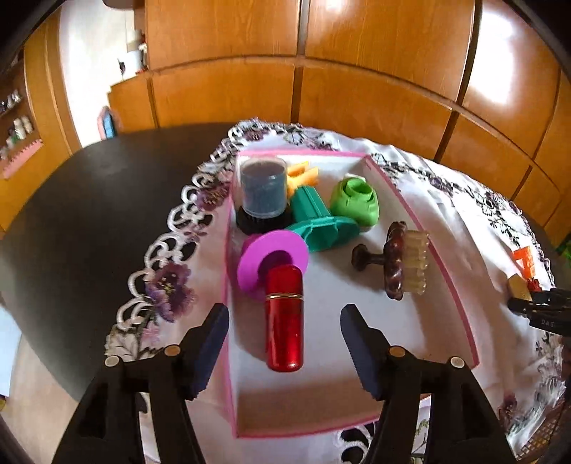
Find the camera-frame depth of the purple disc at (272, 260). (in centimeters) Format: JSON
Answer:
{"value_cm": 15.7}
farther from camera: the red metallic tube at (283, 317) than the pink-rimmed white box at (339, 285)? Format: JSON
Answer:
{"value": false}
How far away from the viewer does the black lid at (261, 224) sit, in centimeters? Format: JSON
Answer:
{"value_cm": 20.6}
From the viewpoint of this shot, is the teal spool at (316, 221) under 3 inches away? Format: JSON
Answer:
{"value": false}
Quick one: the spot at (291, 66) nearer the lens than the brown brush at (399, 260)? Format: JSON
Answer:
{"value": false}
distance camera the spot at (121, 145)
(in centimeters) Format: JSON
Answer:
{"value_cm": 40.8}
